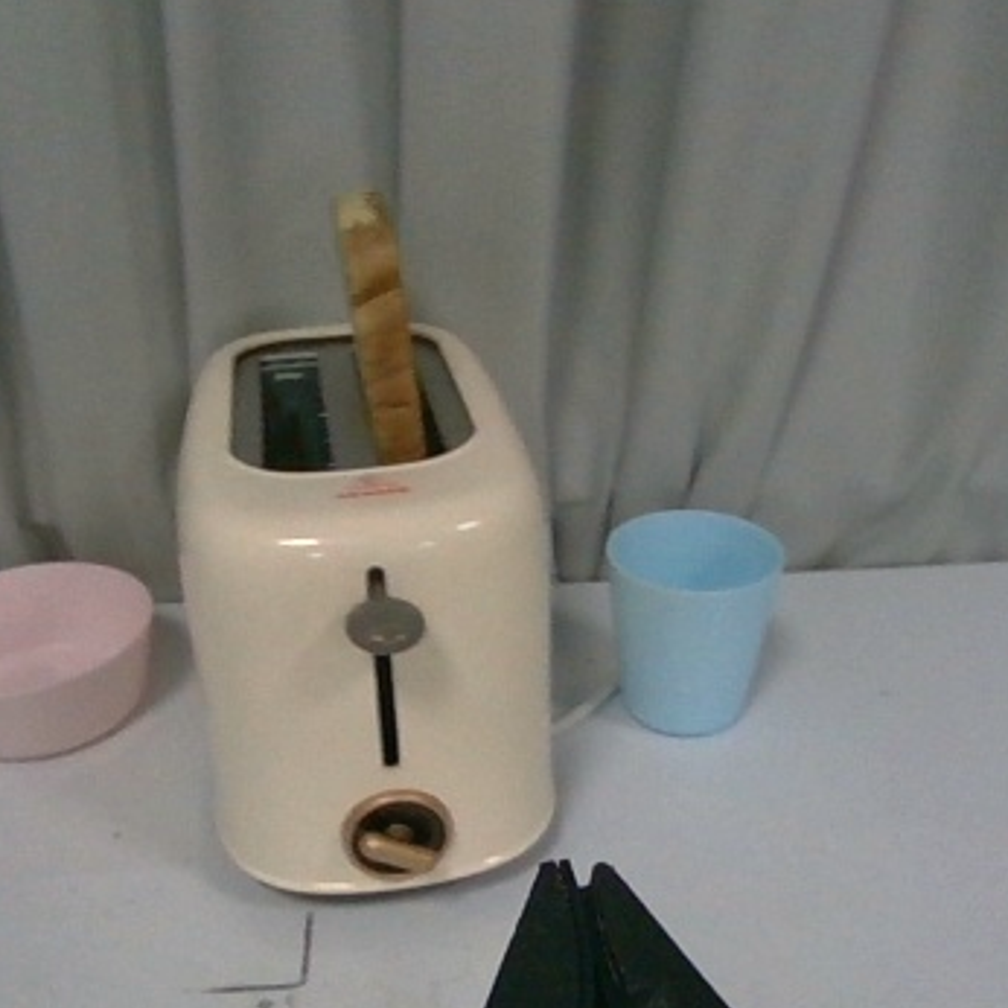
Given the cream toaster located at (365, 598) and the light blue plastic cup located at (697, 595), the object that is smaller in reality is the light blue plastic cup.
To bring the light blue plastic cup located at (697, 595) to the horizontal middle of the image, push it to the left.
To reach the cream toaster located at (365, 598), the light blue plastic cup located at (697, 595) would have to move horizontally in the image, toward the left.
